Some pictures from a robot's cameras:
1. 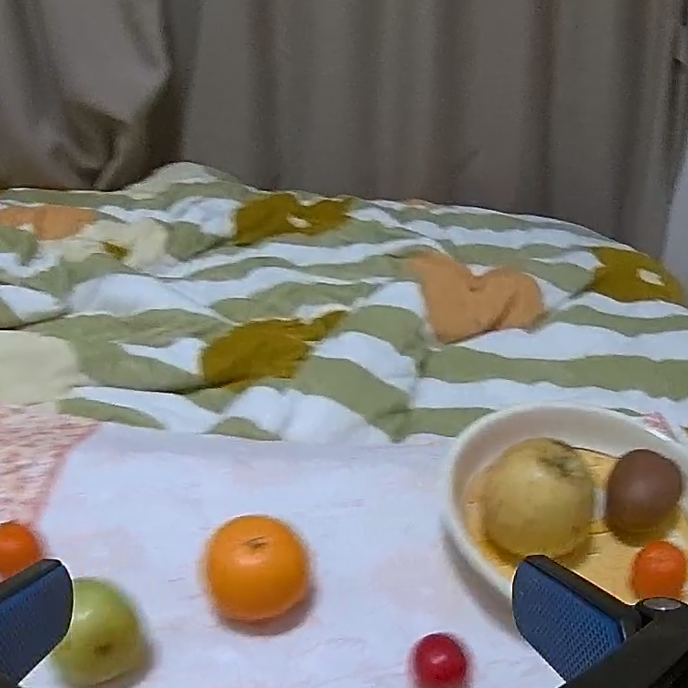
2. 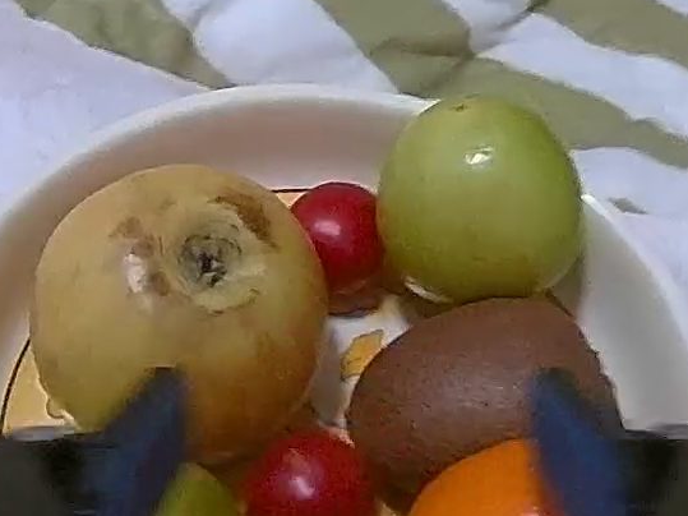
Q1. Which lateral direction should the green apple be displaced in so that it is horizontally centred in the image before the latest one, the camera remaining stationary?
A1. right

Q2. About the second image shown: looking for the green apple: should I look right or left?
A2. right

